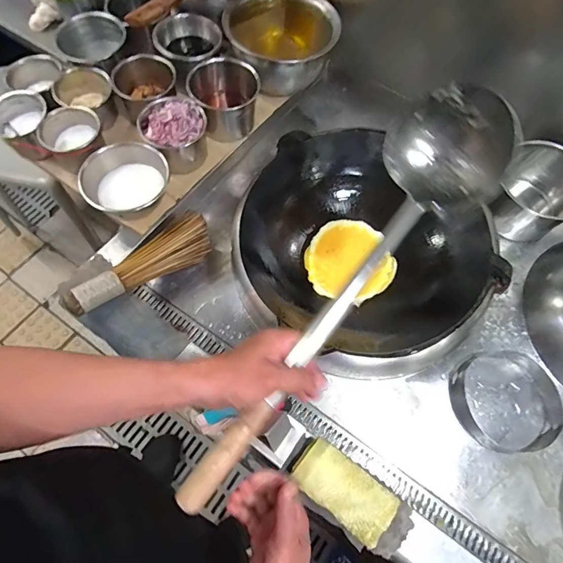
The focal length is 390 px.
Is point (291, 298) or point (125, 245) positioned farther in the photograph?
point (125, 245)

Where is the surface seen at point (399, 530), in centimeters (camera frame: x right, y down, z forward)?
(17.8, 37.7, 58.9)

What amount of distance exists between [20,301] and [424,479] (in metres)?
1.543

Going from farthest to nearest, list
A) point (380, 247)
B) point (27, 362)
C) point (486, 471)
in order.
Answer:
point (486, 471) > point (380, 247) > point (27, 362)

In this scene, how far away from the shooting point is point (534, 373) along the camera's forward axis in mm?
727

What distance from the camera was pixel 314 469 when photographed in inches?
23.47

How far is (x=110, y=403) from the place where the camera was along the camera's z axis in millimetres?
361

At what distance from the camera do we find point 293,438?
25.24 inches

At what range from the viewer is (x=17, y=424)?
34.0 centimetres

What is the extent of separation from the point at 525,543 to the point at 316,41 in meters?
1.114

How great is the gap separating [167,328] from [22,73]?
26.46 inches

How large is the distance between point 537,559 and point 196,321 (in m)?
0.720

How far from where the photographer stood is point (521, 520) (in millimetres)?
662

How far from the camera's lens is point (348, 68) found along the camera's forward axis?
43.41 inches

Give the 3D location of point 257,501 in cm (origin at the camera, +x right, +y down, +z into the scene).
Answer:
(-3.1, 28.7, 50.7)

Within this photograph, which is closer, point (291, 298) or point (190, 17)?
point (291, 298)

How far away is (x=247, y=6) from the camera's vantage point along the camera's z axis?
918 mm

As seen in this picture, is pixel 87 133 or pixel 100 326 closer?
pixel 100 326

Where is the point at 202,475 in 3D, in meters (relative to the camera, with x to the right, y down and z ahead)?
(-0.077, 0.190, 0.382)

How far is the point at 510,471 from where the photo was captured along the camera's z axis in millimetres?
695

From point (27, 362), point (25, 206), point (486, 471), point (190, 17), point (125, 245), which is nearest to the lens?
point (27, 362)

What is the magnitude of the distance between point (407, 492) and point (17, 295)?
1550 millimetres

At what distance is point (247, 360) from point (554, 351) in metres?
0.713
